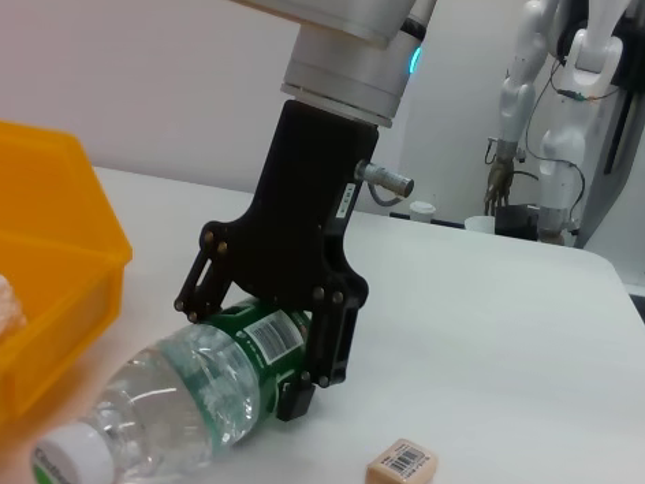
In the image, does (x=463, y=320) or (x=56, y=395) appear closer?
(x=56, y=395)

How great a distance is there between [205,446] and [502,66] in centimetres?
228.9

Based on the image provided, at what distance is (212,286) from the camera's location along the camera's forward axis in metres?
0.418

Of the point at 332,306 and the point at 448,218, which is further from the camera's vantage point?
the point at 448,218

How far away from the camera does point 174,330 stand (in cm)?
50.6

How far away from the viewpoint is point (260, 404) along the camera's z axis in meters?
0.393

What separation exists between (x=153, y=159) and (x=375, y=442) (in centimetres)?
44.1

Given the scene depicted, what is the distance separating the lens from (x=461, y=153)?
2.610 metres

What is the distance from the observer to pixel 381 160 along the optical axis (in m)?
0.762

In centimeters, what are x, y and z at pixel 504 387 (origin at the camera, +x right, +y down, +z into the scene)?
(10.9, 8.7, 49.6)

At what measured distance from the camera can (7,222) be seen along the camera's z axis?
453 millimetres

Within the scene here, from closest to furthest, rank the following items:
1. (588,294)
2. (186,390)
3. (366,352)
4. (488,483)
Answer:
(186,390) → (488,483) → (366,352) → (588,294)

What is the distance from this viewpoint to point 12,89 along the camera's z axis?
2.532 ft

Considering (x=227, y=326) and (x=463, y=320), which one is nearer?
(x=227, y=326)

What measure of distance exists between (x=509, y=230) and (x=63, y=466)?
6.137 feet

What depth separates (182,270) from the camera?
589 mm

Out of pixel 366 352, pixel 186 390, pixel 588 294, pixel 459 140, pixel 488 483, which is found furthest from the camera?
pixel 459 140

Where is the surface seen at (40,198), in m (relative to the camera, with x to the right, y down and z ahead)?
(-0.150, -0.023, 0.445)

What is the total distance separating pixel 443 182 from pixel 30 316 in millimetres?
2270

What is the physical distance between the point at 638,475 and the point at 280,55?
1.517 feet

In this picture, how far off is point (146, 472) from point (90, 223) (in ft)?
0.505

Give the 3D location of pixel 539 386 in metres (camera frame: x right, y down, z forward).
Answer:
(0.131, 0.087, 0.503)

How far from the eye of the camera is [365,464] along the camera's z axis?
1.335ft
